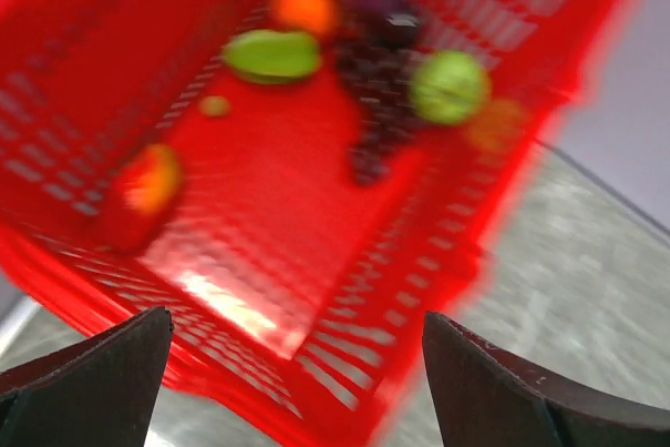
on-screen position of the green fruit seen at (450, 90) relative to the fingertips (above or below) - above
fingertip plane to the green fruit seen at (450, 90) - 13.3 in
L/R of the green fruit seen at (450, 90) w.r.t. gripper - right
